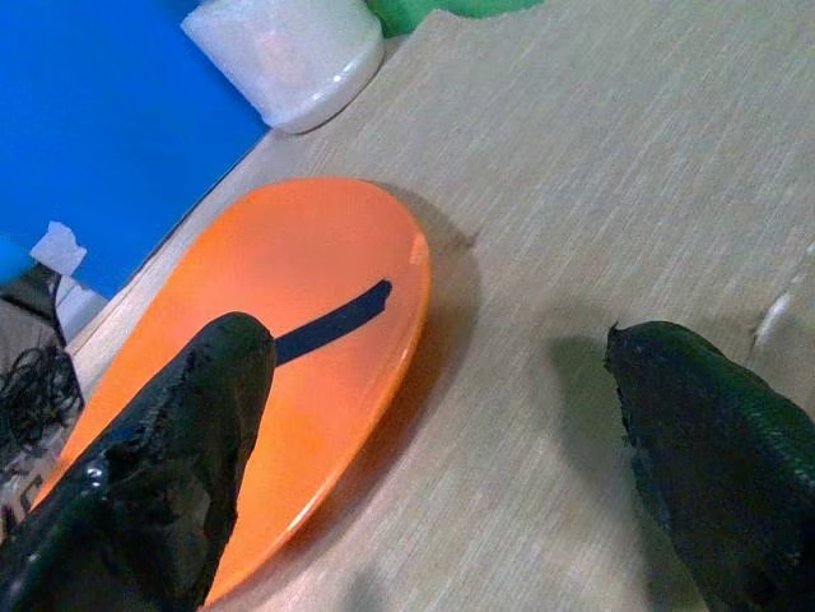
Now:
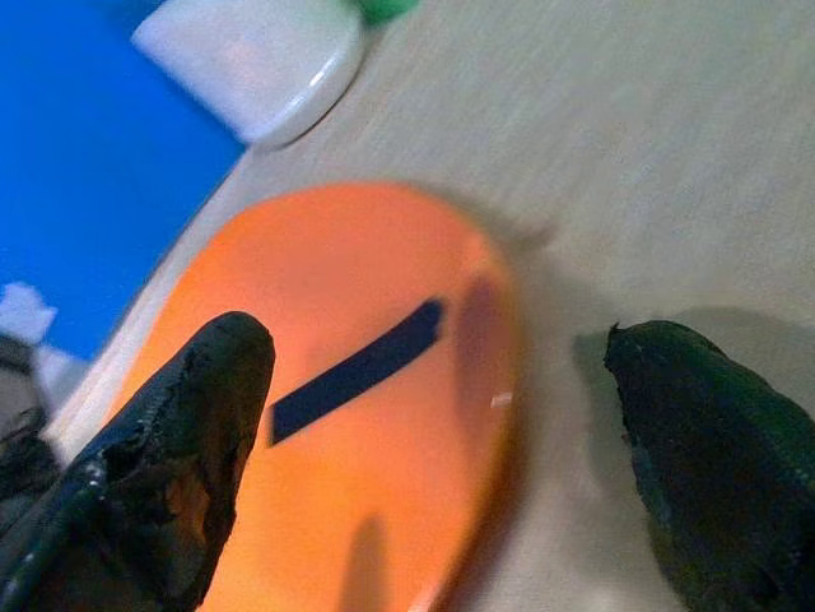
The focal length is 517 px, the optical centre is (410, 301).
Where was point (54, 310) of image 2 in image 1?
[83, 250]
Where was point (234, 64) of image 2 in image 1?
[265, 59]
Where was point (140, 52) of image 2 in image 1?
[188, 36]
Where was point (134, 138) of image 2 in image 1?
[172, 108]
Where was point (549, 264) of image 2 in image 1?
[466, 264]
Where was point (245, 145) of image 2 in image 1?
[269, 128]
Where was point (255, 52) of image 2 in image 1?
[284, 51]
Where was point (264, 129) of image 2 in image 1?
[286, 116]
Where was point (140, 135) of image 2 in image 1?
[178, 107]
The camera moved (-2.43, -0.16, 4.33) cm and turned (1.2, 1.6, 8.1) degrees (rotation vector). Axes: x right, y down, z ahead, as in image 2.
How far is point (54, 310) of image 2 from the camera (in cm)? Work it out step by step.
Match in image 1: (83, 250)
Lens distortion: small
Corrected for the turn = (83, 250) rotated by (-1.2, -1.6, -8.1) degrees = (60, 308)
Parallax in x = 60 − 54 = 6 px, too small to triangulate
Estimated depth ≈ 34.6 cm
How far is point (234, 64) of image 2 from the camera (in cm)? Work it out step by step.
Match in image 1: (265, 59)
Lens distortion: small
Corrected for the turn = (265, 59) rotated by (-1.2, -1.6, -8.1) degrees = (219, 94)
Parallax in y = 94 − 64 = 30 px
Pixels from centre = 94 − 301 = -207 px
Depth = (focal length × move down − pixels from centre × move ahead) ÷ parallax = (517 × (-0.16) − (-207) × 4.33) ÷ 30 = (-82.72 − (-896.31)) ÷ 30 = 813.59 ÷ 30 = 27.1 cm
